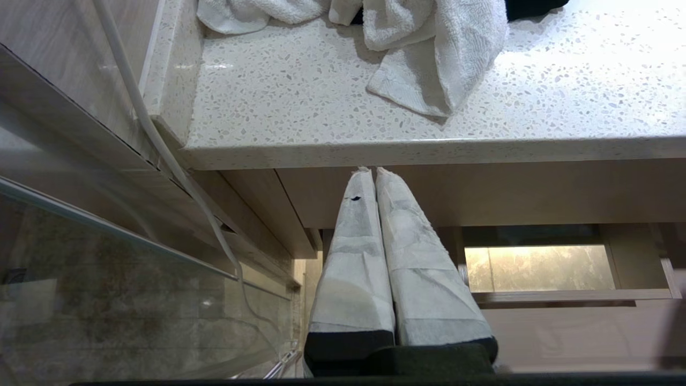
From the lens, pixel x=260, y=32 is about 274 millimetres away.
Checking pixel x=356, y=55 against pixel x=84, y=132, the farther from the camera turns out to be pixel x=356, y=55.
The direct distance between pixel x=613, y=329 and pixel x=260, y=32 works out to 860 millimetres.
The z-distance from the camera to pixel x=613, y=329 is 695 millimetres.
The real-world distance between pixel x=574, y=338 and pixel x=325, y=177 is approximately 674 millimetres.
A straight line from pixel x=84, y=132 to pixel x=36, y=54 would be 47 millimetres long.
Pixel x=574, y=338 appears at a camera distance of 691 millimetres.
Pixel x=325, y=177 lies at roughly 359 millimetres from the camera.
